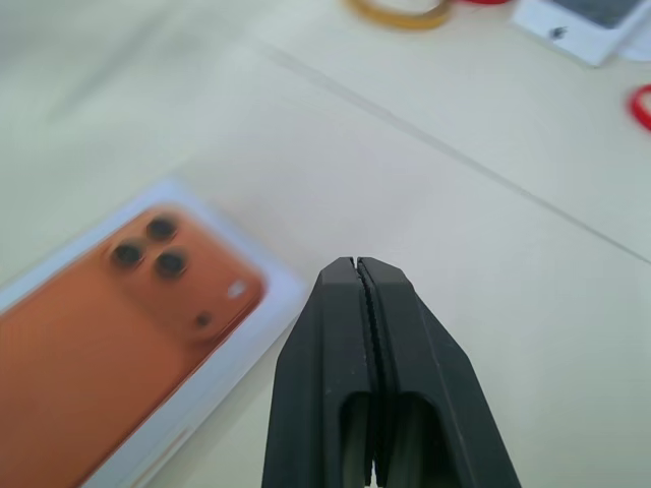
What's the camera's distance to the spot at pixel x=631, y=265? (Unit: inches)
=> 9.6
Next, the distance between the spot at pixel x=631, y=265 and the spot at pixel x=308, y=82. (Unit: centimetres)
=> 25.6
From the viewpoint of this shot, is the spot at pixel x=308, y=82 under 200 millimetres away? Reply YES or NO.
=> NO
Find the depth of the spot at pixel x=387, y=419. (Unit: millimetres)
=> 61
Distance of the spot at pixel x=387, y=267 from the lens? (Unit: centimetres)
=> 8.6
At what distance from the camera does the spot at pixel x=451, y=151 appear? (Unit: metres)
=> 0.287
